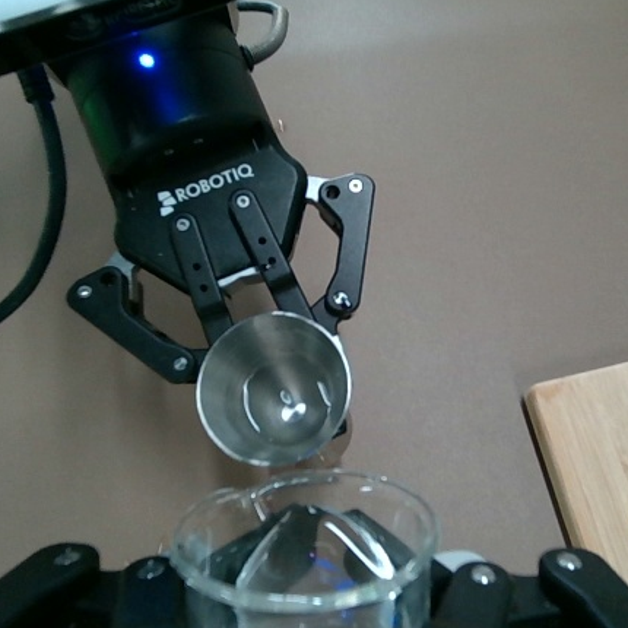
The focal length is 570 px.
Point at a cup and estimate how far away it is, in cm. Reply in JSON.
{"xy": [304, 565], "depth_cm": 13.2}
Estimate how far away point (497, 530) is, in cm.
30.8
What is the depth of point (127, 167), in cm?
19.4
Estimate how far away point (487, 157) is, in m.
0.399
